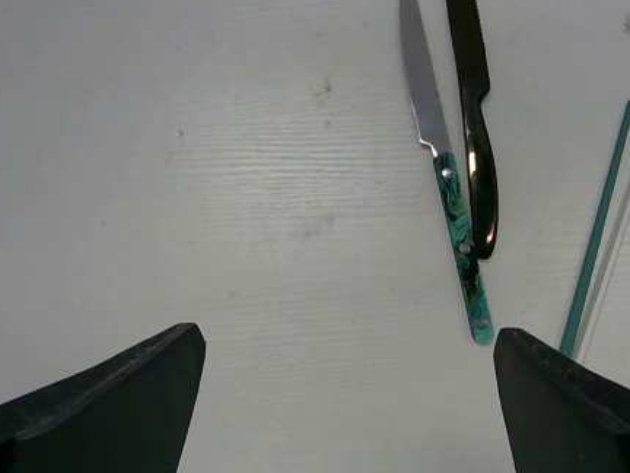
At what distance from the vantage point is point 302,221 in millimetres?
350

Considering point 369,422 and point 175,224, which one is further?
point 175,224

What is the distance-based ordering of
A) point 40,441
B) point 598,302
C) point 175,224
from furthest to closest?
point 175,224 > point 598,302 > point 40,441

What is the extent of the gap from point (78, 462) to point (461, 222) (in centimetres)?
27.5

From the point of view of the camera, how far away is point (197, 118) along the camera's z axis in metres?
0.36

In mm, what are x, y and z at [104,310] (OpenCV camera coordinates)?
(-128, 46, 359)

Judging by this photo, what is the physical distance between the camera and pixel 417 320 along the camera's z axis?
0.33 m

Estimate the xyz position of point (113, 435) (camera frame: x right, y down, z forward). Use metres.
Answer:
(-0.036, 0.035, 0.102)

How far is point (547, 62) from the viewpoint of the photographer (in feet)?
1.12

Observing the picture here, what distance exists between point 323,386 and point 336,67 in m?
0.19

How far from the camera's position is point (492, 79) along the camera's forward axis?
345 mm

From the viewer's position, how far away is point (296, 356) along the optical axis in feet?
1.12

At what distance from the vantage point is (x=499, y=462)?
0.32 meters

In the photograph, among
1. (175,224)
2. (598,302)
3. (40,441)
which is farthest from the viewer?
(175,224)

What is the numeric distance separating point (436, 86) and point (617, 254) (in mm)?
148

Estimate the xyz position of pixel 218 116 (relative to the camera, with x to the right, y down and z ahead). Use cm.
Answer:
(-5.9, -7.4, 36.4)

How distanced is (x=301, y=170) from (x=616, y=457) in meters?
0.29

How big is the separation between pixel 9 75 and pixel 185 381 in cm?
32.1

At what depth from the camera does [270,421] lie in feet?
1.11

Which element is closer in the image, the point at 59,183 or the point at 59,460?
the point at 59,460

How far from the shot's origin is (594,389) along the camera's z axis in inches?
3.69

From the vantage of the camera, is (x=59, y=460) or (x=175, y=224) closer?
(x=59, y=460)

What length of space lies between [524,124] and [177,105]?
214 millimetres
